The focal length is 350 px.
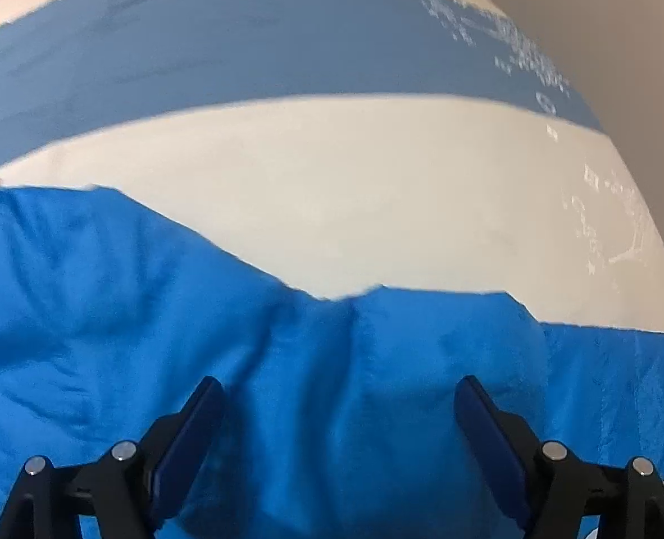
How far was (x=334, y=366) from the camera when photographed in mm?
122

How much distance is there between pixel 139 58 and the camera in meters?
0.194

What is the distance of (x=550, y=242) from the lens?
0.711 feet

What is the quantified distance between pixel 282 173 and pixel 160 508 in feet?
0.534

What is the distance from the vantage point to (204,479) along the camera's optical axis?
99 millimetres

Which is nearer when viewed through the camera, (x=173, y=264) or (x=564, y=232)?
(x=173, y=264)

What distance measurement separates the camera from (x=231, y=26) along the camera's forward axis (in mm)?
226

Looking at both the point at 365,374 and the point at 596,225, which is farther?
the point at 596,225

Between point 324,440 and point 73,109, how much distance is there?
24.9cm

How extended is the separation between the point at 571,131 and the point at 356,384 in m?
0.374

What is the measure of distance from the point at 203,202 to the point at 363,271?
0.088 meters

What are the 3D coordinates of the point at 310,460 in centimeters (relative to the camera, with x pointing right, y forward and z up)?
(-0.8, 10.7, -6.6)

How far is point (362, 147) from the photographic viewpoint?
0.660 feet

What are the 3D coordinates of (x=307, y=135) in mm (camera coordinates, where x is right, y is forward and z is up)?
(-15, 195, 80)

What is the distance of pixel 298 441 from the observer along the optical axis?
4.29 inches

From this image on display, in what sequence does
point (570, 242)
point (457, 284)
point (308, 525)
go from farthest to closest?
point (570, 242), point (457, 284), point (308, 525)

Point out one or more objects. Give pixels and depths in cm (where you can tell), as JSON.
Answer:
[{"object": "sleeve", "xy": [619, 391]}, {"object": "big bright blue puffy jacket", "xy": [125, 318], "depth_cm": 11.6}]

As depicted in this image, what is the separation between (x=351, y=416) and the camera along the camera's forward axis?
117 mm
